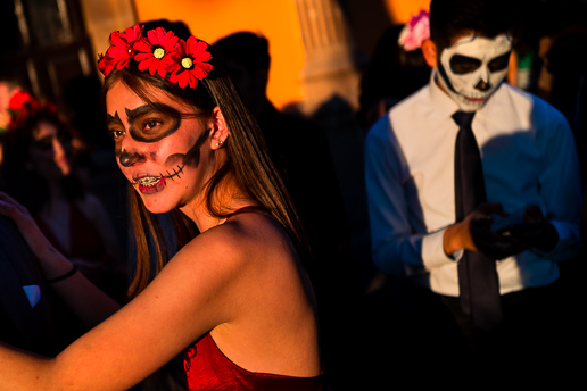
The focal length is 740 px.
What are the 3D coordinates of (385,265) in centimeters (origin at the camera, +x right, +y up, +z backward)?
(37, -29, -308)

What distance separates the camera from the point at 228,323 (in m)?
1.76

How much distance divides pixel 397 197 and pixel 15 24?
4.56 metres

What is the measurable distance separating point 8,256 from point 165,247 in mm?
454

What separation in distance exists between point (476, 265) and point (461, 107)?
650mm

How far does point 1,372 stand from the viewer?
1553mm

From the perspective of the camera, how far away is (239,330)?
5.79 feet

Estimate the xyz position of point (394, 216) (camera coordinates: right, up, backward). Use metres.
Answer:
(0.41, -0.09, -3.13)

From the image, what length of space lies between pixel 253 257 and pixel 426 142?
1578 millimetres

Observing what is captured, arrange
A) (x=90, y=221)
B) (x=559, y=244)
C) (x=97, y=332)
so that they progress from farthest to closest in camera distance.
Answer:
(x=90, y=221) > (x=559, y=244) > (x=97, y=332)

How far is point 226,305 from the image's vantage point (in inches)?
66.9

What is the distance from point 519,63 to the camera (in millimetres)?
6966

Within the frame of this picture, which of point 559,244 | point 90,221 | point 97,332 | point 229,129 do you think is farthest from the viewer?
point 90,221

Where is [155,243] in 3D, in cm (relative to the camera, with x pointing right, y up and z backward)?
(-40, -14, -212)

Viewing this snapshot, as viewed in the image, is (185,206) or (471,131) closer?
(185,206)

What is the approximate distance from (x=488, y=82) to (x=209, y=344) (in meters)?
1.74

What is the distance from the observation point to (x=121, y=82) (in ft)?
6.06

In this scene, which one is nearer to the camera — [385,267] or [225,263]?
[225,263]

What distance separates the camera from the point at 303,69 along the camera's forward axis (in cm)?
682

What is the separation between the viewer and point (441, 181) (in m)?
3.11

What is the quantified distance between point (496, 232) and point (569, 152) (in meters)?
0.65

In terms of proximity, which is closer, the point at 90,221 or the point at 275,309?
the point at 275,309

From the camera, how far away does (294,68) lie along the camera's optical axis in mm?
6916
